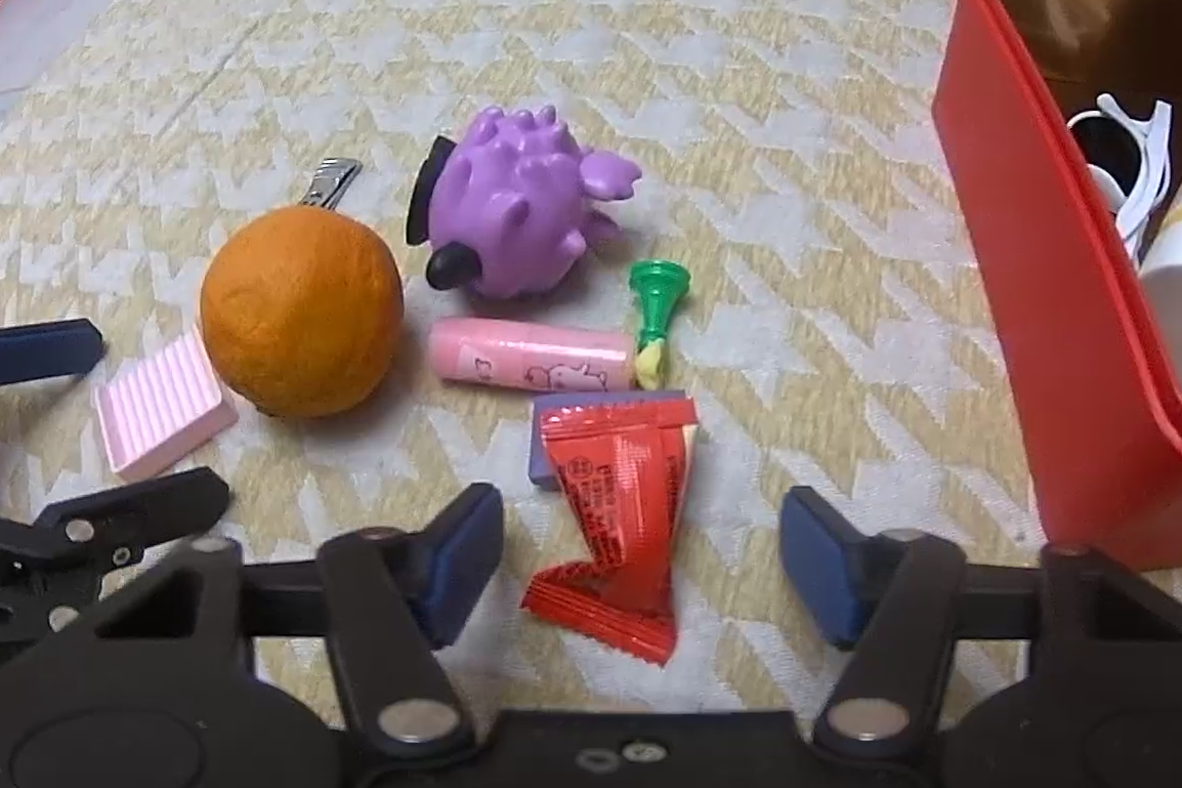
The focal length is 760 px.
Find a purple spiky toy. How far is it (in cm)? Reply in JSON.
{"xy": [500, 204], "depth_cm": 18.1}
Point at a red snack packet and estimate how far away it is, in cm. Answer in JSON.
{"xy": [620, 458], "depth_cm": 15.0}
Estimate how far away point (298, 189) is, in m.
0.25
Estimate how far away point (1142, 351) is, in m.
0.13
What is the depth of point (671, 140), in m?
0.25
